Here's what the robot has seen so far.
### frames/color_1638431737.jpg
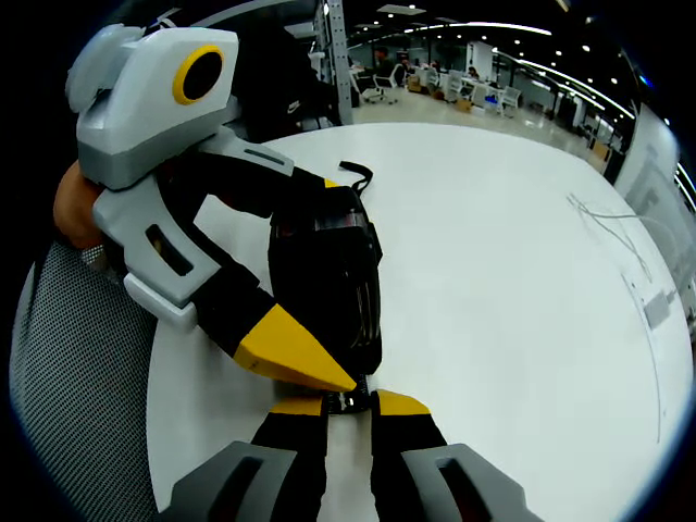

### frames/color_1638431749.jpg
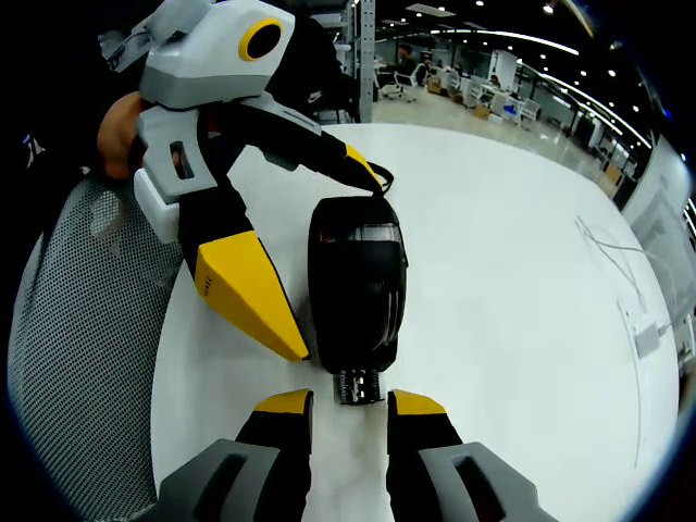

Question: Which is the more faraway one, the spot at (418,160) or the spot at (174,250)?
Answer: The spot at (418,160).

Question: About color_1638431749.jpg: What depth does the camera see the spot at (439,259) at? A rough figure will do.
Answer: ~201 millimetres.

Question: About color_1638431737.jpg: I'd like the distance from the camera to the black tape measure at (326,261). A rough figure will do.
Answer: ~83 millimetres.

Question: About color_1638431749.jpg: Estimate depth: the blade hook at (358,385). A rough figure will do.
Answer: ~131 millimetres.

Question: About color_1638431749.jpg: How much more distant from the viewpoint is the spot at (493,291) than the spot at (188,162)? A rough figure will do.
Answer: ~112 millimetres.

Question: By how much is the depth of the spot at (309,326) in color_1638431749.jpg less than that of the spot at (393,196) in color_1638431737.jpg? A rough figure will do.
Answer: 69 millimetres.

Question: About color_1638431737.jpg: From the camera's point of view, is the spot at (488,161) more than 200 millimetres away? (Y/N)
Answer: Y.

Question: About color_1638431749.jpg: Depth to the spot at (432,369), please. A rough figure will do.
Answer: ~146 millimetres.

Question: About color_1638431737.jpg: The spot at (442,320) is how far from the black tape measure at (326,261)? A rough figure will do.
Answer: ~106 millimetres.

